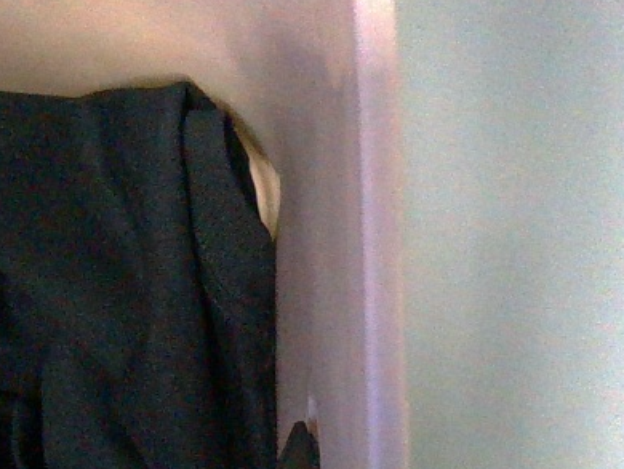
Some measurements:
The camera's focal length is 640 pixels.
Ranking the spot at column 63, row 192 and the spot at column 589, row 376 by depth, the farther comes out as the spot at column 589, row 376.
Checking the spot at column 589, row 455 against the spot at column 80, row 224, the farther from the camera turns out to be the spot at column 589, row 455.
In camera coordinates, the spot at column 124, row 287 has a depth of 0.184 m.
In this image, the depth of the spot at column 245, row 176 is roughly 0.179 m.
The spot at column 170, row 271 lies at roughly 0.174 m from the camera.
